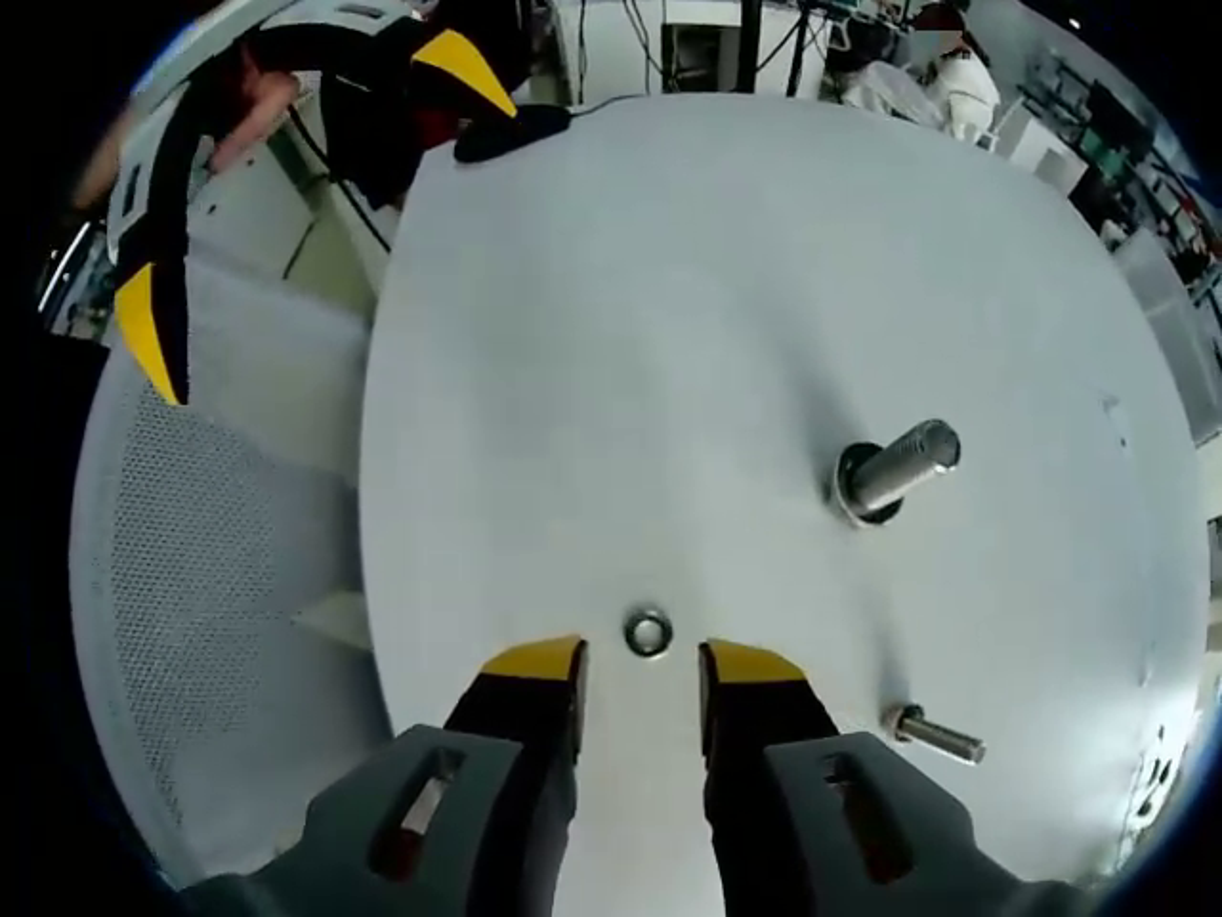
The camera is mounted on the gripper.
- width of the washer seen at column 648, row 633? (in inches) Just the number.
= 0.8
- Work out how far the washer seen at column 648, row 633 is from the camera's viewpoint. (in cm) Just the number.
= 14.8
